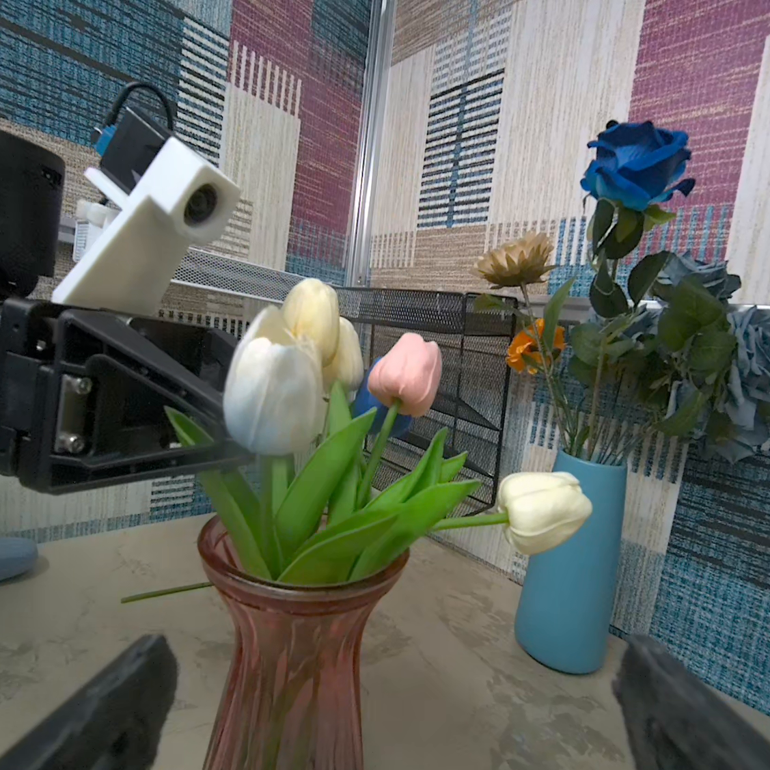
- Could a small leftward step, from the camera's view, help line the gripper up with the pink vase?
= yes
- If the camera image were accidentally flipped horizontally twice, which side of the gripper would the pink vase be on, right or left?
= left
